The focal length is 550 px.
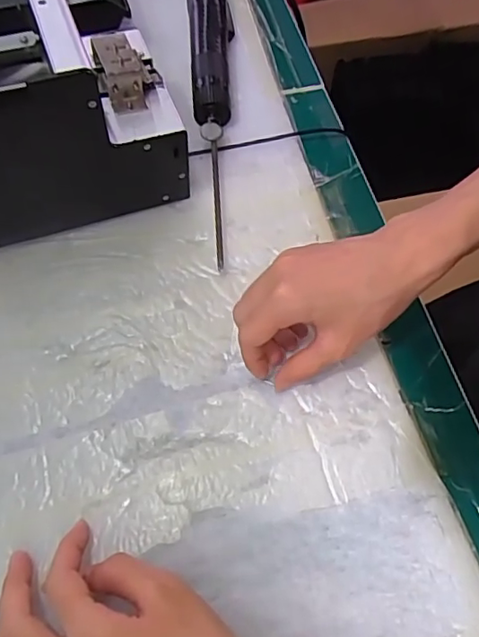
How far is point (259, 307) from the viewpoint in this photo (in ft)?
1.091

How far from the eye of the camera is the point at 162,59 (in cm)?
53.4

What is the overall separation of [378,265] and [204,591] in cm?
21.6

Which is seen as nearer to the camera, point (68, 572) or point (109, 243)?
point (68, 572)

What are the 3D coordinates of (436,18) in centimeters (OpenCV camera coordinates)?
(45.4, -69.4, 121.2)

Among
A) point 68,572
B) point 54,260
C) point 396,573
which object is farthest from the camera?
point 54,260

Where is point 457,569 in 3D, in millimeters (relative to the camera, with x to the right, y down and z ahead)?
(130, 148, 328)

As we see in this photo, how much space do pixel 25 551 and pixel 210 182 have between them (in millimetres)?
300

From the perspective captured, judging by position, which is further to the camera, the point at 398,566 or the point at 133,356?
the point at 133,356

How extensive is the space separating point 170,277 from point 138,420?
11.3 centimetres

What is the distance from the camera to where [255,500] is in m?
0.346

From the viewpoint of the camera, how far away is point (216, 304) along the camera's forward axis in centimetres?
41.0

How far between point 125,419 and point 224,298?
0.113 m

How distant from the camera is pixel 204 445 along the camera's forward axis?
0.363 m

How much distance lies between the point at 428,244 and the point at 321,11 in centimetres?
103.2

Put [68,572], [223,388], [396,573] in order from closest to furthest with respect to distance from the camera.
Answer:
[68,572], [396,573], [223,388]

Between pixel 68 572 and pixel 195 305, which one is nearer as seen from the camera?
pixel 68 572

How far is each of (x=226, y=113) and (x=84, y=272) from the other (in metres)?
0.189

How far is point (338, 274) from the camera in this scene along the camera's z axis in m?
0.324

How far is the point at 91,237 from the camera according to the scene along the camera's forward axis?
0.433 metres

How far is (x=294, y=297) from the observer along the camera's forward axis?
0.319 meters

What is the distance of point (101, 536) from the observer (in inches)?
13.26

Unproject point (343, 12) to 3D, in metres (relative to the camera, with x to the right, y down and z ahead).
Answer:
(0.227, -0.671, 1.154)
